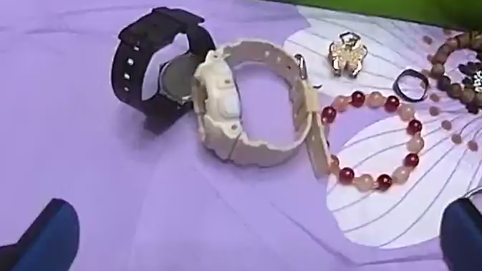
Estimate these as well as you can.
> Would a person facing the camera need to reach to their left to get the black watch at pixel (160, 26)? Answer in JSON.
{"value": "no"}
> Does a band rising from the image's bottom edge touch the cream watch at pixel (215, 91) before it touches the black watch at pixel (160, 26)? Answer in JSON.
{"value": "yes"}
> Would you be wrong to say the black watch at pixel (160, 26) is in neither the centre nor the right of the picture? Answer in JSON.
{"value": "no"}
